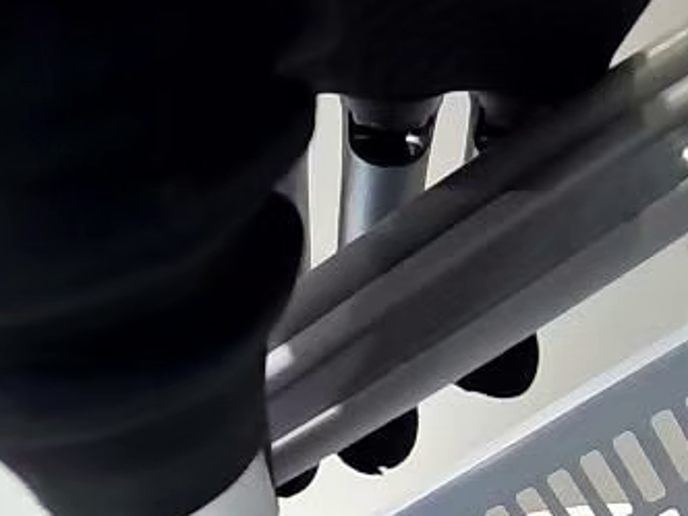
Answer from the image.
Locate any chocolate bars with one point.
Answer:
I'd need a view that shows the chocolate bars, and this one doesn't.
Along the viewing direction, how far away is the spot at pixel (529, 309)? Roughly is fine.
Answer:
About 4 in from the camera.
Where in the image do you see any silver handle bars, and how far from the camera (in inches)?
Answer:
(558, 222), 4 in
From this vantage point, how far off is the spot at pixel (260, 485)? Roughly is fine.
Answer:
Roughly 3 in from the viewpoint.
